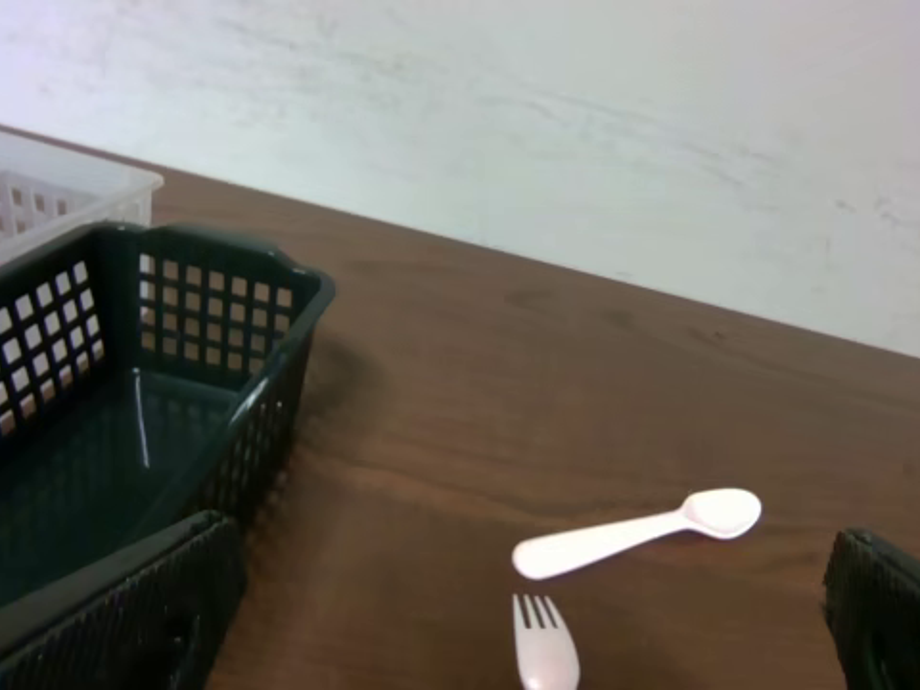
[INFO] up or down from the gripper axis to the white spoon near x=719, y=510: down
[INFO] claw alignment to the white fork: right by 10 millimeters and down by 153 millimeters
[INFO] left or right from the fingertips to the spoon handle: right
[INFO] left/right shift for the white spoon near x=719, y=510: right by 109 millimeters
